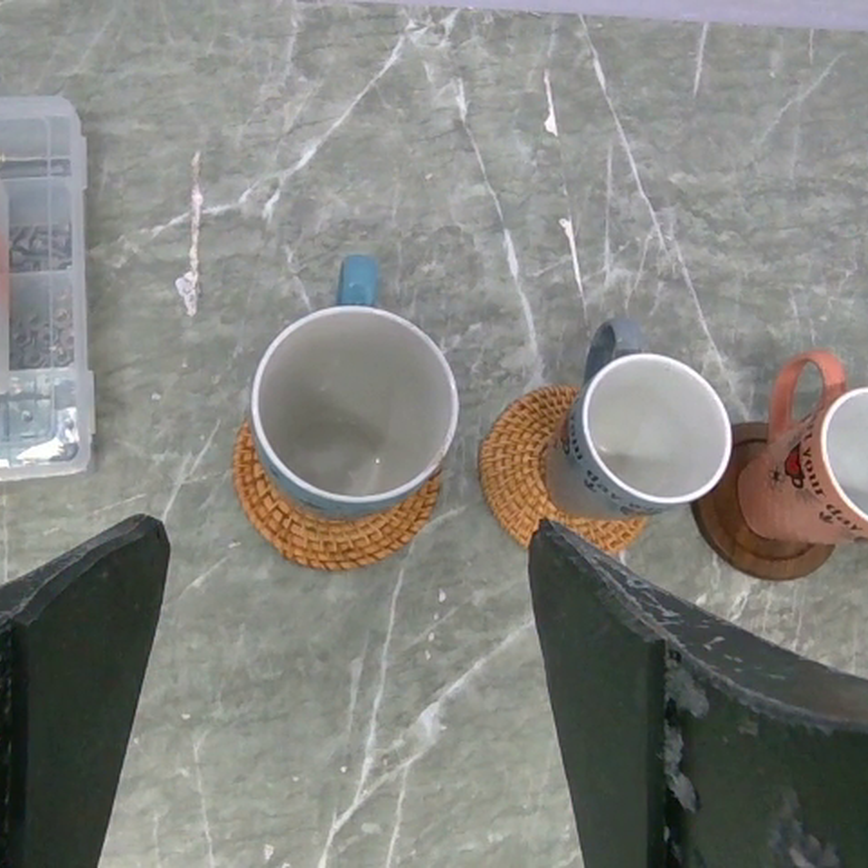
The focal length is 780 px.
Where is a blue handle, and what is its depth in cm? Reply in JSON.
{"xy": [619, 335], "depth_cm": 37.4}
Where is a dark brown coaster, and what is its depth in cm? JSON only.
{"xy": [769, 559], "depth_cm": 42.3}
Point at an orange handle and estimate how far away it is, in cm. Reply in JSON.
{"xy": [816, 357], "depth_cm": 38.5}
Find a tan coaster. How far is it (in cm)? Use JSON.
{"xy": [523, 429], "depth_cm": 42.6}
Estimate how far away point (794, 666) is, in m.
0.080
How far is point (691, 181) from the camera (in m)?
0.498
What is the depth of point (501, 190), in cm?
47.6
